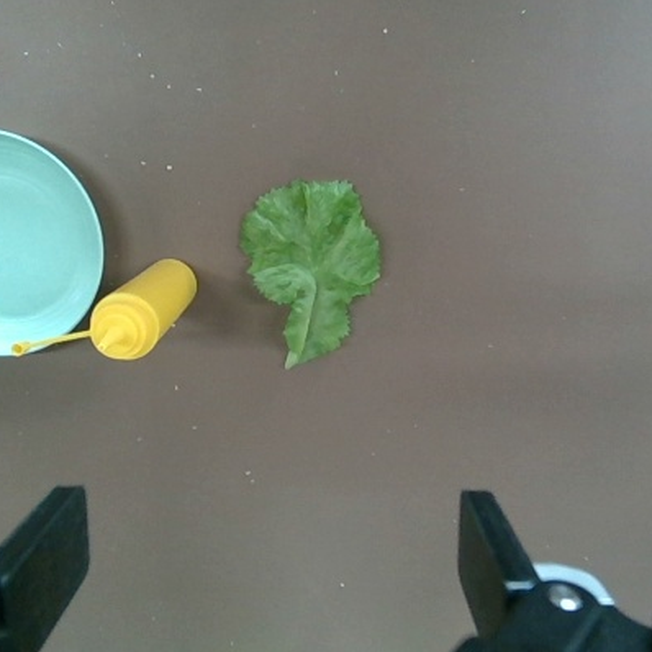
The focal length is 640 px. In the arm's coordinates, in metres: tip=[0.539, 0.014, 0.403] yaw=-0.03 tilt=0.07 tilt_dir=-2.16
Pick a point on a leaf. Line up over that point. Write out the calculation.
Leaf: pixel (308, 243)
Going straight down, the gripper lands at: (321, 265)
Error right in the picture ≈ -0.011 m
Error up in the picture ≈ 0.020 m
Picture right, in the arm's axes = (cos(yaw), sin(yaw)) = (cos(-0.03), sin(-0.03)) = (1.000, -0.030)
Picture up, in the arm's axes = (-sin(yaw), cos(yaw)) = (0.030, 1.000)
Move = error right × picture right + error up × picture up = -0.011 × (1.000, -0.030) + 0.020 × (0.030, 1.000) = (-0.010, 0.020) m
Target = tip + move = (0.539, 0.014) + (-0.010, 0.020) = (0.529, 0.034) m
Distance to move = √((-0.010)² + 0.020²) = 0.022 m
Lined up before moving (within 0.02 m)? 0.022 ≥ 0.02, so no
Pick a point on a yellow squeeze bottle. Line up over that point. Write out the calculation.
Yellow squeeze bottle: pixel (130, 320)
Going straight down, the gripper lands at: (321, 265)
Error right in the picture ≈ -0.123 m
Error up in the picture ≈ -0.014 m
Picture right, in the arm's axes = (cos(yaw), sin(yaw)) = (cos(-0.03), sin(-0.03)) = (1.000, -0.030)
Picture up, in the arm's axes = (-sin(yaw), cos(yaw)) = (0.030, 1.000)
Move = error right × picture right + error up × picture up = -0.123 × (1.000, -0.030) + (-0.014) × (0.030, 1.000) = (-0.123, -0.010) m
Target = tip + move = (0.539, 0.014) + (-0.123, -0.010) = (0.416, 0.004) m
Distance to move = √((-0.123)² + (-0.010)²) = 0.123 m
Lined up before moving (within 0.02 m)? 0.123 ≥ 0.02, so no
